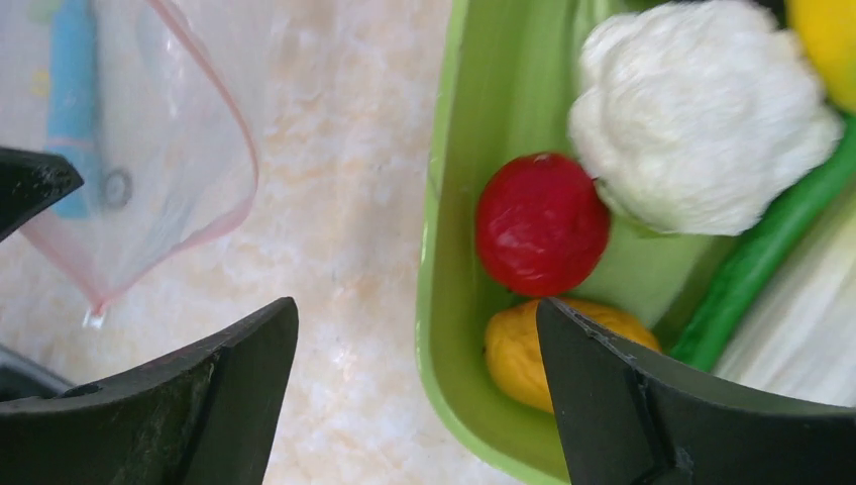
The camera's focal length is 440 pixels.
**Question:** open gripper how much for the tomato? Answer in a sentence.
**Answer:** The width of the tomato is 65 mm.

**Question:** What is the Euclidean distance between the white cauliflower at (703, 123) and the tomato at (542, 214)? Answer in a sentence.
**Answer:** The segment joining the white cauliflower at (703, 123) and the tomato at (542, 214) has a length of 75 mm.

